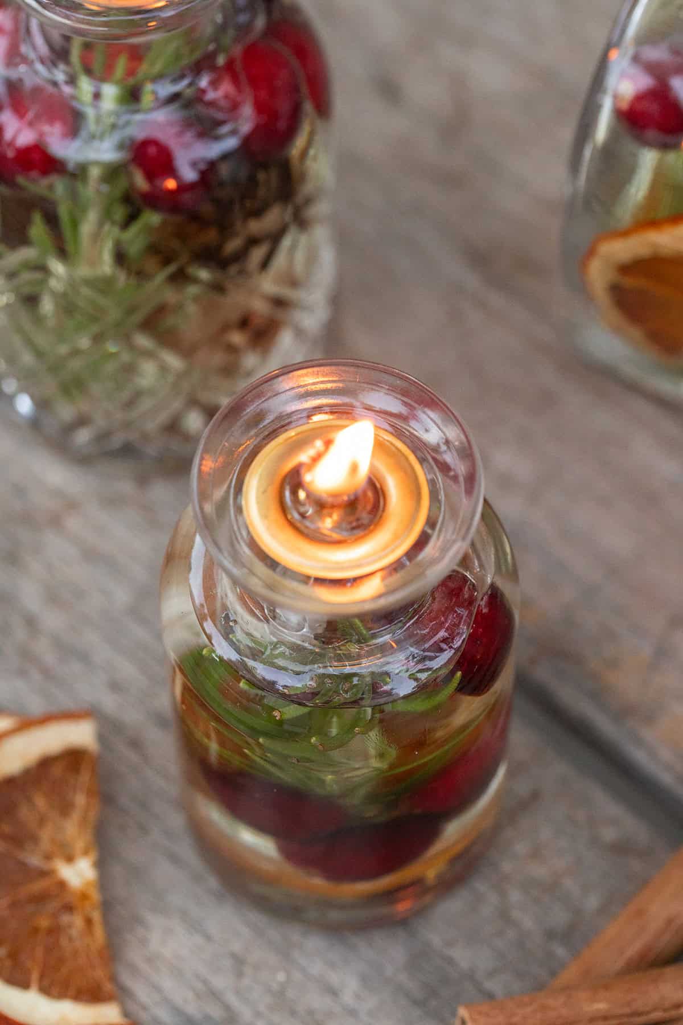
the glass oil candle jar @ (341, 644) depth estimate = 28 cm
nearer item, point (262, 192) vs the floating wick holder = The floating wick holder
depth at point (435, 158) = 41 cm
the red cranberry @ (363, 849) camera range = 30 cm
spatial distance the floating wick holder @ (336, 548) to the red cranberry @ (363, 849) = 6 cm
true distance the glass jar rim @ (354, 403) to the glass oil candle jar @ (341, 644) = 4 cm
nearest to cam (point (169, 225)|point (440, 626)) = Point (440, 626)
